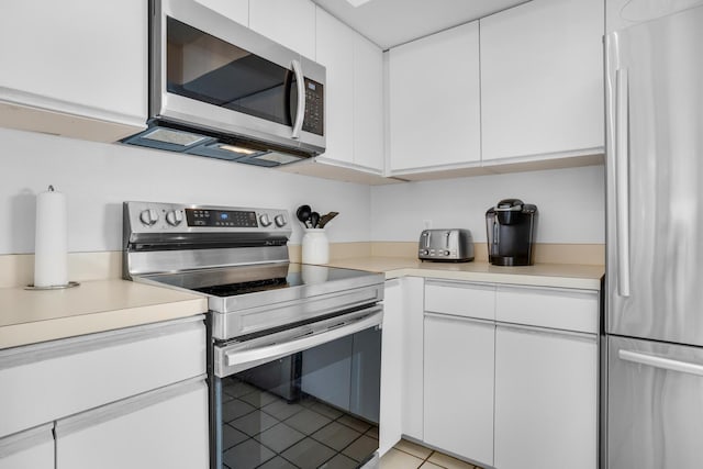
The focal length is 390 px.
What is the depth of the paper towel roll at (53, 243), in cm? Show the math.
Edge pixels: (51, 185), (50, 287)
Real span ≈ 31.0 cm
Span in pixels = √((51 − 50)² + (287 − 185)²) = 102 px
Depth = focal length × real span ÷ span in pixels = 390 × 31.0 ÷ 102 = 118.5 cm
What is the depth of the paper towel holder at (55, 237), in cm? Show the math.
Edge pixels: (50, 184), (57, 289)
Real span ≈ 32.3 cm
Span in pixels = √((57 − 50)² + (289 − 184)²) = 105 px
Depth = focal length × real span ÷ span in pixels = 390 × 32.3 ÷ 105 = 120.0 cm
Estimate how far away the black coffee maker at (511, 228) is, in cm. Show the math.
Edge pixels: (511, 198), (511, 266)
Real span ≈ 33.4 cm
Span in pixels = 266 − 198 = 68 px
Depth = focal length × real span ÷ span in pixels = 390 × 33.4 ÷ 68 = 191.6 cm
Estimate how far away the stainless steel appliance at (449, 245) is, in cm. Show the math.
Edge pixels: (418, 245), (474, 245)
Real span ≈ 30.9 cm
Span in pixels = 474 − 418 = 56 px
Depth = focal length × real span ÷ span in pixels = 390 × 30.9 ÷ 56 = 215.2 cm
